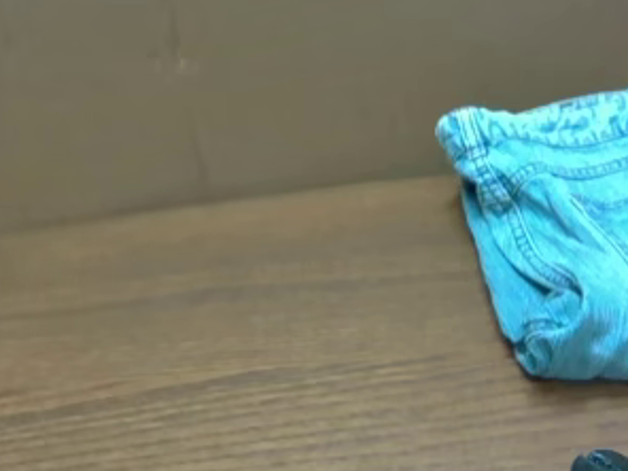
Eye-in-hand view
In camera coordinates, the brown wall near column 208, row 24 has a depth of 56.7 cm.
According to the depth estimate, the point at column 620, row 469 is 8.8 cm from the camera.
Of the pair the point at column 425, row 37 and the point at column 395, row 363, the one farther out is the point at column 425, row 37.
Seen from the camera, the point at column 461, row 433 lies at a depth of 35.0 cm.
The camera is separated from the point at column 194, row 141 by 61.7 cm.
